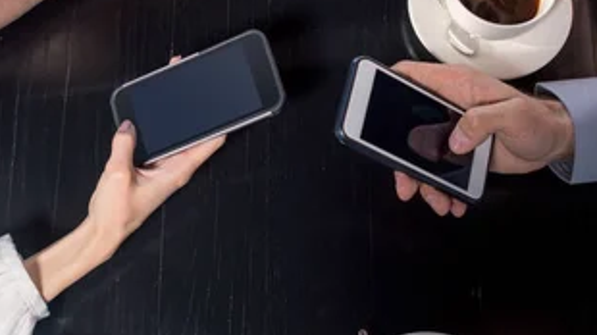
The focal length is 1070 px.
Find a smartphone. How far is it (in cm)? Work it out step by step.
Pixel: (201, 97)
Endpoints: (118, 124), (276, 66)
Span in the image = √((276 - 118)² + (124 - 66)²) = 168 px
Physical span ≈ 14.1 cm
Depth = focal length × physical span / span in the image = 1070 × 14.1 / 168 = 89.8 cm
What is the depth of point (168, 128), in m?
0.89
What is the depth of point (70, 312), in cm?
87.6
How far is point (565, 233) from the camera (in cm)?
91.0
